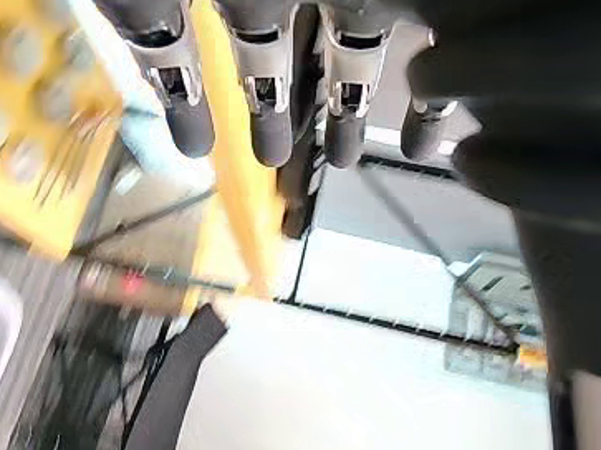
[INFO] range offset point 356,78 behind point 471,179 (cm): 7.0
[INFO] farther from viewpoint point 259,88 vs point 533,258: point 259,88
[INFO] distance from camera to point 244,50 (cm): 13.4
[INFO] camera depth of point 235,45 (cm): 13.5
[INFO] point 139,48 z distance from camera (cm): 11.4
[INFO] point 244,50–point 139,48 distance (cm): 2.9
